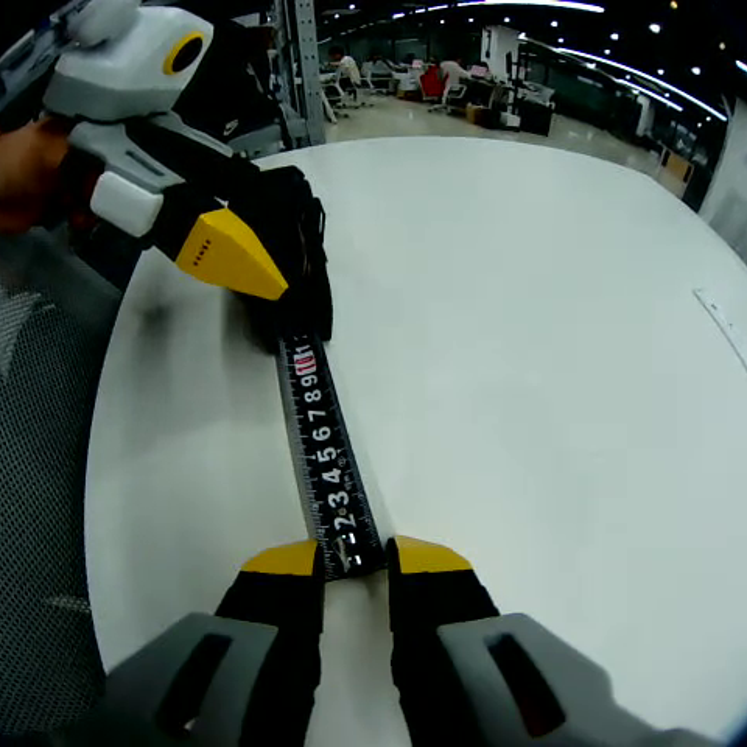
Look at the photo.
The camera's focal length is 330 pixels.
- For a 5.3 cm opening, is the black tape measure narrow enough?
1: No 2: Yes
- 2
